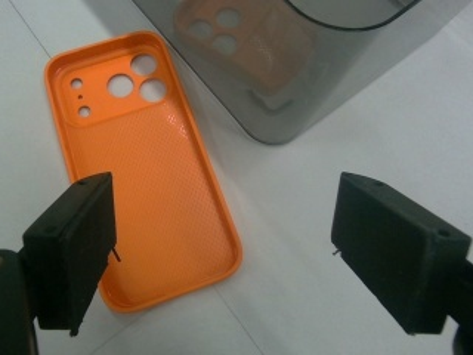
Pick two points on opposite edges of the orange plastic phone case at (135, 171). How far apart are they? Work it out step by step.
True span ≈ 15.6 cm
Endpoints: (90, 47), (180, 294)
Apparent span = √((180 - 90)² + (294 - 47)²) = 263 px
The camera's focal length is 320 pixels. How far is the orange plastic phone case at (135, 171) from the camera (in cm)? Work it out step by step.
Distance = focal length · true span / apparent span = 320 · 15.6 / 263 = 19.0 cm
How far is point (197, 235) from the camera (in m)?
0.176
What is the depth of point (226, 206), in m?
0.172
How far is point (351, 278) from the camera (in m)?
0.172
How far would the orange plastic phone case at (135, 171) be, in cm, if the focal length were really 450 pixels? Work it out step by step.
Distance = focal length · true span / apparent span = 450 · 15.6 / 263 = 26.7 cm
